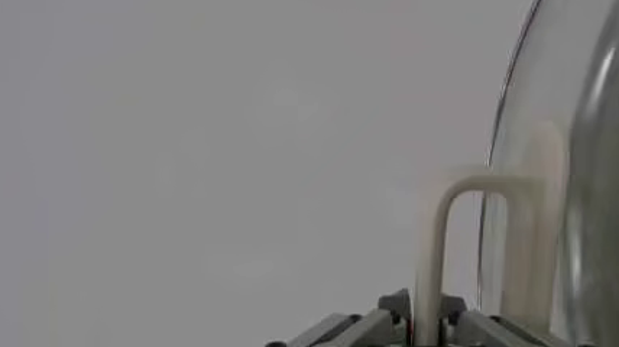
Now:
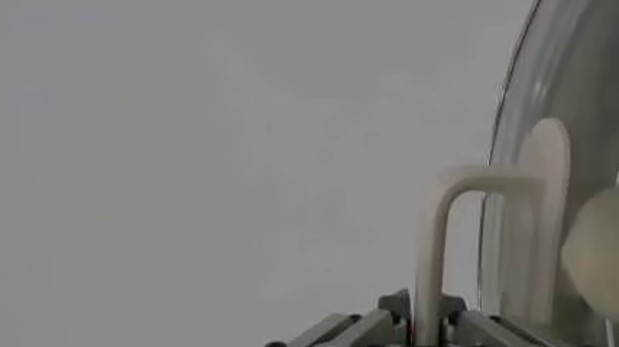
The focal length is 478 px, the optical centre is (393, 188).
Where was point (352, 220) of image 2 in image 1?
[394, 175]
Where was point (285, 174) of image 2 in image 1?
[329, 127]
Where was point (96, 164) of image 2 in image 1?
[138, 113]
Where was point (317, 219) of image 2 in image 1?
[360, 173]
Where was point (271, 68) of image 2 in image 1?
[318, 18]
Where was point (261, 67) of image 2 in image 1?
[308, 16]
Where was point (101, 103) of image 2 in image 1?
[144, 51]
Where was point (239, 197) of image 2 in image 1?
[282, 149]
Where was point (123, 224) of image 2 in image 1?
[165, 176]
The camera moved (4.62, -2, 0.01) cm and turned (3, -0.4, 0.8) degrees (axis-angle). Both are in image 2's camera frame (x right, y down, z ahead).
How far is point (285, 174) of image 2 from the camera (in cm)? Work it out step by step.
Same point in image 1: (329, 127)
Lens distortion: small
Without the rotation = (329, 127) rotated by (-3, 0.4, -0.8) degrees = (332, 153)
Shift in x = 332 - 285 = 47 px
Pixels from centre = 332 - 393 = -61 px
Depth = (focal length * move right - pixels from centre * move ahead) / shift = (478 * 4.62 - (-61) * 0.01) / 47 = (2208.36 - (-0.61)) / 47 = 2208.97 / 47 = 47.0 cm
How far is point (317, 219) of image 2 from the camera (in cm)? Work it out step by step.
Same point in image 1: (360, 173)
Lens distortion: small
Without the rotation = (360, 173) rotated by (-3, 0.4, -0.8) degrees = (363, 198)
Shift in x = 363 - 317 = 46 px
Pixels from centre = 363 - 393 = -30 px
Depth = (focal length * move right - pixels from centre * move ahead) / shift = (478 * 4.62 - (-30) * 0.01) / 46 = (2208.36 - (-0.3)) / 46 = 2208.66 / 46 = 48.0 cm
